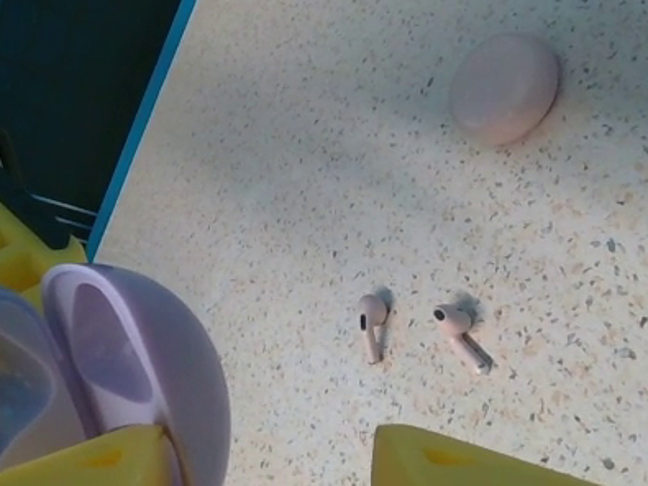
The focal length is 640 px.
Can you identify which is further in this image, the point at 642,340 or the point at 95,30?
the point at 95,30

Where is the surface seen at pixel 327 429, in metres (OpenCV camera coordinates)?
(0.001, 0.094, 0.330)

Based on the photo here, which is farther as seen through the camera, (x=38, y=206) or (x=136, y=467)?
(x=38, y=206)

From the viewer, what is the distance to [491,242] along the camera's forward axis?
0.924 ft

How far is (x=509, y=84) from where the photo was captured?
27.0cm

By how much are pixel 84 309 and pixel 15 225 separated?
0.048 m

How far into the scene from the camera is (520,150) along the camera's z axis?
0.924 feet

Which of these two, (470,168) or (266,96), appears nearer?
(470,168)

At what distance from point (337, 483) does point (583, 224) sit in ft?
0.545

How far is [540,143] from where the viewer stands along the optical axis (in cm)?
27.4

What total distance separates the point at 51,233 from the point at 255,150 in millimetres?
344

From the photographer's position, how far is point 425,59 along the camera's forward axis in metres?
0.343

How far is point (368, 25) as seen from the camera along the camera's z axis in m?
0.392

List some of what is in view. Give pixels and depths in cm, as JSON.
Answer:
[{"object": "shut pink case", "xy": [506, 87], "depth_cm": 27.1}]

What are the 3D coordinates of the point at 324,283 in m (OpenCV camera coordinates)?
(-0.001, 0.022, 0.363)

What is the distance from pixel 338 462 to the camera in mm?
318

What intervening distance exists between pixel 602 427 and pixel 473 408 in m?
0.053

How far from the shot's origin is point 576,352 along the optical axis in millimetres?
240
